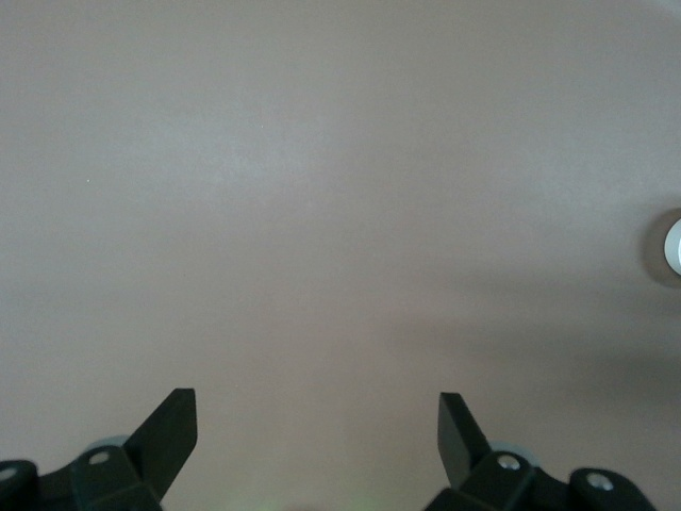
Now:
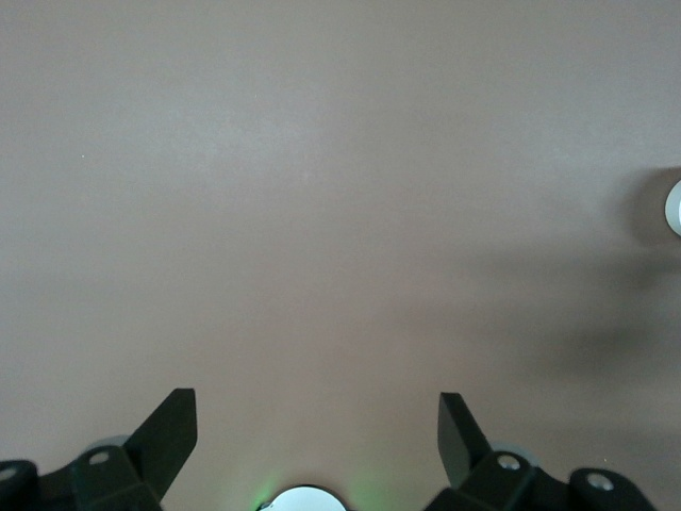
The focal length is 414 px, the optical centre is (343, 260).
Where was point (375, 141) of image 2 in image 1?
[378, 173]
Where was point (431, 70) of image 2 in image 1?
[435, 107]
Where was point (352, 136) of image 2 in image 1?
[356, 168]
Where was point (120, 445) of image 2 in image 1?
on the gripper
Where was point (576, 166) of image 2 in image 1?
[576, 203]
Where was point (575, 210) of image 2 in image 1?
[575, 246]
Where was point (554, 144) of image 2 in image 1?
[555, 181]
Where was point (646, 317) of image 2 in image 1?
[647, 355]
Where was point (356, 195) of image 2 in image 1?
[359, 226]
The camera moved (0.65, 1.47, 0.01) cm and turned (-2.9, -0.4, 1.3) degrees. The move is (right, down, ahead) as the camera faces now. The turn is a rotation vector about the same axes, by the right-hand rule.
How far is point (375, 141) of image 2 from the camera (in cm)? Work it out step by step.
Same point in image 1: (378, 173)
Lens distortion: small
With the camera's turn undone = (378, 173) rotated by (2.9, 0.4, -1.3) degrees = (379, 150)
Parallax in y = 150 − 141 = 9 px, too small to triangulate
Estimated depth ≈ 60.5 cm
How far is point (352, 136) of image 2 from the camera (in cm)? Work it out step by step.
Same point in image 1: (356, 168)
Lens distortion: small
With the camera's turn undone = (356, 168) rotated by (2.9, 0.4, -1.3) degrees = (357, 145)
Parallax in y = 145 − 136 = 9 px, too small to triangulate
Estimated depth ≈ 60.6 cm
